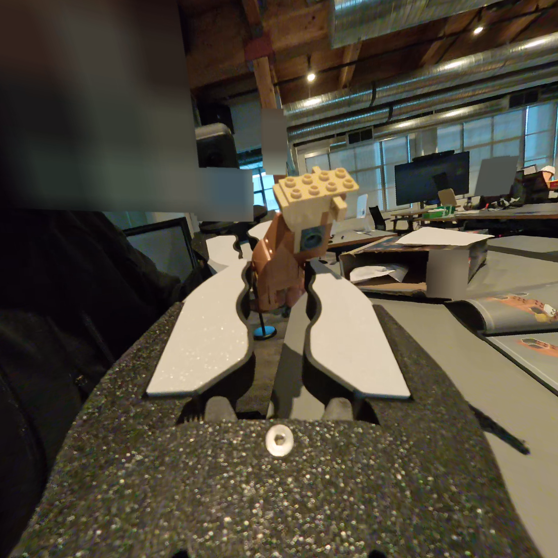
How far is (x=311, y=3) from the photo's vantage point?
2493mm

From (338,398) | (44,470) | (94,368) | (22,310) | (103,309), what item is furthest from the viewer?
(103,309)

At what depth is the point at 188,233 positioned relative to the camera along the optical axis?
0.85 meters

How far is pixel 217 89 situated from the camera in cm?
365.7

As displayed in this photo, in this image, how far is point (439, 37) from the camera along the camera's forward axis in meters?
3.32

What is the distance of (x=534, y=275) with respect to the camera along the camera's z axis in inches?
17.71

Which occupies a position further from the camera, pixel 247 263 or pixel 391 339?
pixel 247 263

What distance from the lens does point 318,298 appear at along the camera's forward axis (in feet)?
0.32

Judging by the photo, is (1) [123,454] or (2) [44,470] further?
(2) [44,470]

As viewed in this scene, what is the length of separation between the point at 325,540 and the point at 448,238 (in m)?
0.61

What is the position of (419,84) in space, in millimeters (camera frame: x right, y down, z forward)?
(2413, -3330, 4013)

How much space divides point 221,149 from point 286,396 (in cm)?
25.6

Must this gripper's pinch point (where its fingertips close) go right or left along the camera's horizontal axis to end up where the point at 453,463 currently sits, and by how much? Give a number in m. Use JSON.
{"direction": "right", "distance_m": 0.037}

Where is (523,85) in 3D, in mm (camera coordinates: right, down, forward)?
(4628, -3667, 4425)

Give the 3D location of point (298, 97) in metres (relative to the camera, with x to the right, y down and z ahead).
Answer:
(0.379, -3.455, 4.456)

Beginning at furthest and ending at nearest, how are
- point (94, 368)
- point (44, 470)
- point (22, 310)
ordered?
point (94, 368) → point (22, 310) → point (44, 470)

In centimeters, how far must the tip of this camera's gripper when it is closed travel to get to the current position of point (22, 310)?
23.3

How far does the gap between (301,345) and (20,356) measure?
11.51 inches

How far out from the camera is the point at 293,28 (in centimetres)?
260.3

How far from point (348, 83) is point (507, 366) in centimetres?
539.5

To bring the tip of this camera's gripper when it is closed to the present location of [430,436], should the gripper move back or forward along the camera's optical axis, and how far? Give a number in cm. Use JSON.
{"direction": "back", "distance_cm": 9.0}

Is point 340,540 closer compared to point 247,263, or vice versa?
point 340,540

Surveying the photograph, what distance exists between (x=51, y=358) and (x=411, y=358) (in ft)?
0.93

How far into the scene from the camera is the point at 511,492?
5.56 inches

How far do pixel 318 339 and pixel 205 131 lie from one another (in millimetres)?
210

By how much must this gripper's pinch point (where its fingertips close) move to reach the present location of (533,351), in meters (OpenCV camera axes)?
(0.267, 0.086, 0.101)

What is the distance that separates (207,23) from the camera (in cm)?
269.8
